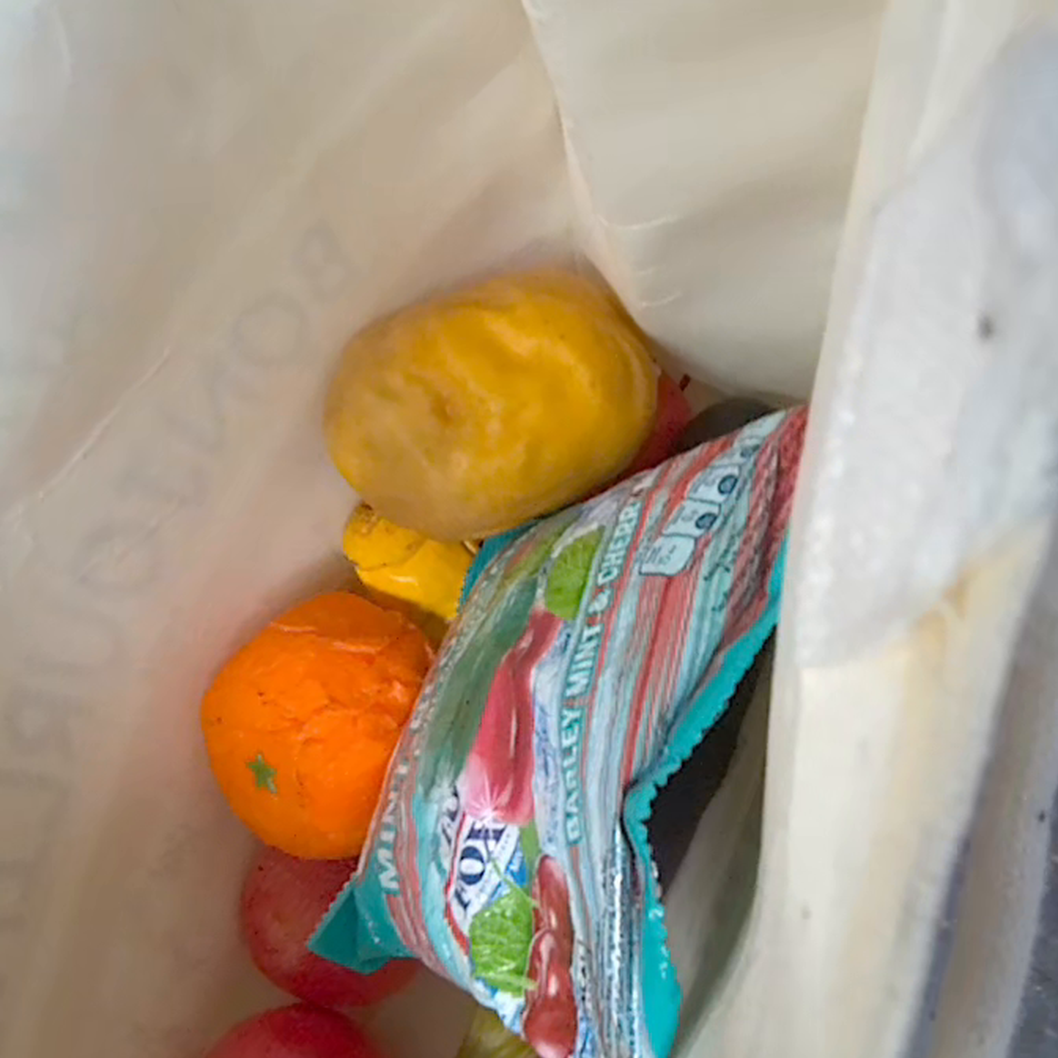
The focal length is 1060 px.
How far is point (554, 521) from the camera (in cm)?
25.9
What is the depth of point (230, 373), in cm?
23.3
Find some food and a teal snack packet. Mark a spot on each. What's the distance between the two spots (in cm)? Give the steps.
Food: pixel (307, 701), depth ≈ 27.1 cm
Teal snack packet: pixel (622, 603), depth ≈ 19.4 cm
Offset across the image ≈ 8.3 cm
Depth offset = 27.1 − 19.4 = 7.7 cm
Distance = √(offset across the image² + depth offset²) = √(8.3² + 7.7²) = 11.3 cm
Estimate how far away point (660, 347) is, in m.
0.27
